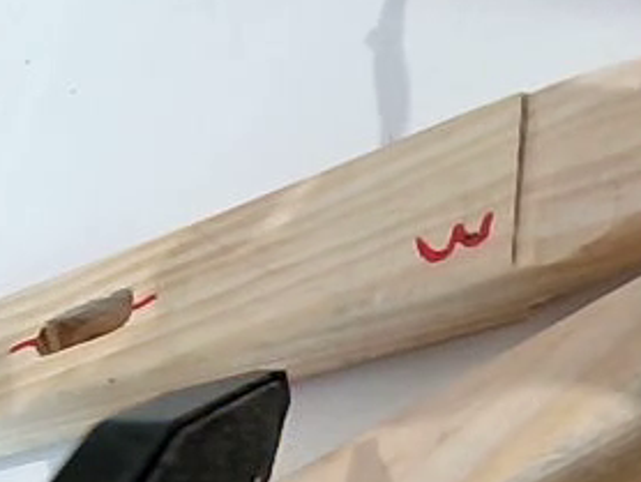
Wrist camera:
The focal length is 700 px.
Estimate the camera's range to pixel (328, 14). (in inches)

The camera is separated from pixel (328, 14) by 8 in.

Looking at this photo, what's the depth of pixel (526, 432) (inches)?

The camera is separated from pixel (526, 432) by 4 in.

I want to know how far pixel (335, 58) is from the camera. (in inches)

Looking through the camera, pixel (335, 58) is about 7 in away.

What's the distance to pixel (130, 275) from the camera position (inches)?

The range from the camera to pixel (130, 275) is 7 in.

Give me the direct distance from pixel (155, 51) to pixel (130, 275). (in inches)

Pixel (155, 51) and pixel (130, 275) are 3 in apart.

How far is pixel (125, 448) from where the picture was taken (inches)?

The scene depth at pixel (125, 448) is 3 in.

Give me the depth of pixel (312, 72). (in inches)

Looking through the camera, pixel (312, 72) is about 8 in away.

